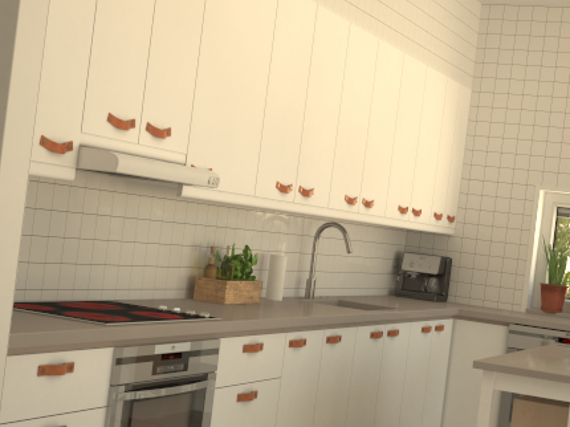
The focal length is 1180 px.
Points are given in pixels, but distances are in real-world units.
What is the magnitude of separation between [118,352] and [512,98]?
448 cm

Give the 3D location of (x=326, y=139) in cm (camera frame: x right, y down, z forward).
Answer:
(20, -35, 563)

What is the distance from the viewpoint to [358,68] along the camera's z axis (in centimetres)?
589

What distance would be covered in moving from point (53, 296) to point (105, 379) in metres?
0.74

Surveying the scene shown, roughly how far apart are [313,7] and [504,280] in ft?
9.43

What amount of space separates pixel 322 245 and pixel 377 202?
1.46 feet

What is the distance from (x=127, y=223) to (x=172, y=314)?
0.62 metres

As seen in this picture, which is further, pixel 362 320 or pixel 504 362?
pixel 362 320

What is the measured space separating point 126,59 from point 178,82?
353mm

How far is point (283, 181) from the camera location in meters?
5.24

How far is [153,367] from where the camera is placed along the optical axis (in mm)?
3934

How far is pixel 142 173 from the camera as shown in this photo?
154 inches

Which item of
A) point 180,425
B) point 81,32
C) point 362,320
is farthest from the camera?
point 362,320

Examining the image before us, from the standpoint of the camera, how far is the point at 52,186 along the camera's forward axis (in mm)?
4281

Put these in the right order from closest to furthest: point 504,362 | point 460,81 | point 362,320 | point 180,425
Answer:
point 180,425, point 504,362, point 362,320, point 460,81

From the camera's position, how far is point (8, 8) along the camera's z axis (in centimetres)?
309

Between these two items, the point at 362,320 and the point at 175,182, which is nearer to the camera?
the point at 175,182

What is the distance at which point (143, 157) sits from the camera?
165 inches

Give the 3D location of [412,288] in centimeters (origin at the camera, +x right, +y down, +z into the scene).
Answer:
(84, 49, 765)

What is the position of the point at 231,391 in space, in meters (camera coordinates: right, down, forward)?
(-0.20, 0.68, 4.50)

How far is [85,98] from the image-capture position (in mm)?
3843

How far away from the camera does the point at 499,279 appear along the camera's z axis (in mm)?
7534
